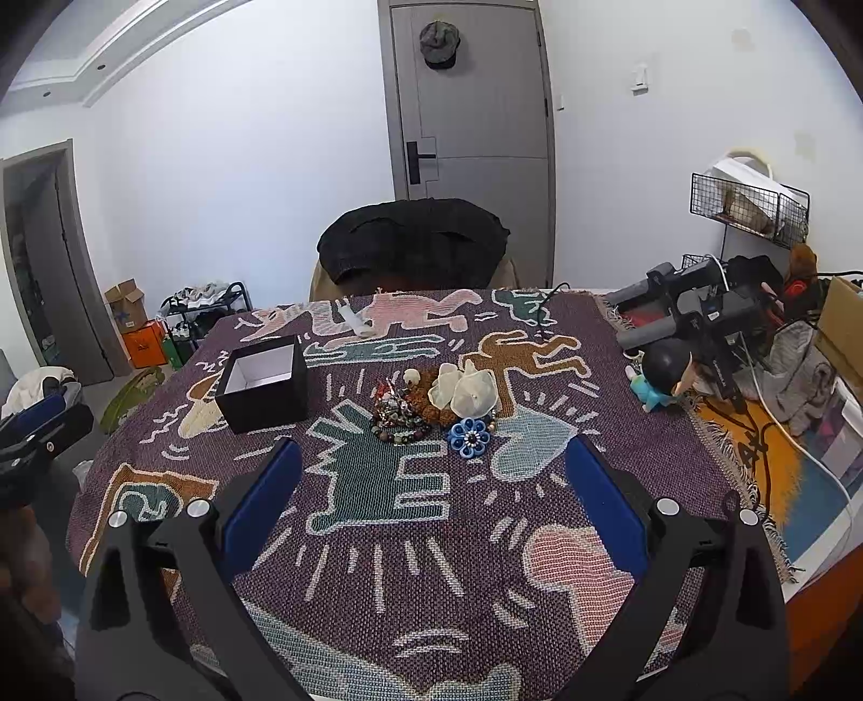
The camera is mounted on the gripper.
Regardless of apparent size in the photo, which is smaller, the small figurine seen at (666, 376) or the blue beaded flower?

blue beaded flower

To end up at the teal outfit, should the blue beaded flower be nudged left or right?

right

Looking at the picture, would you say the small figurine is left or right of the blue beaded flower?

right

